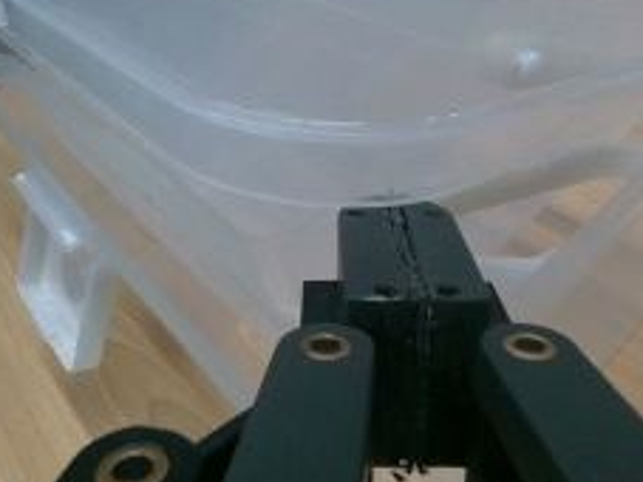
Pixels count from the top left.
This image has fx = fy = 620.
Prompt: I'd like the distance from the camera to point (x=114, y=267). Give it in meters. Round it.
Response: 0.21

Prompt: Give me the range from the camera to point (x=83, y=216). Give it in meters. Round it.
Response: 0.21

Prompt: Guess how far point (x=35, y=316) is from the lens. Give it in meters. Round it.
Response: 0.25

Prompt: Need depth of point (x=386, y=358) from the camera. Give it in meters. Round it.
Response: 0.08

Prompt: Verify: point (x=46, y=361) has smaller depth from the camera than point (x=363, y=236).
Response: no

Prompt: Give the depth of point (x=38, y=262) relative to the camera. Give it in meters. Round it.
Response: 0.25

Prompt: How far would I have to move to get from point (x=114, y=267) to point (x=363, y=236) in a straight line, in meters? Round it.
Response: 0.13

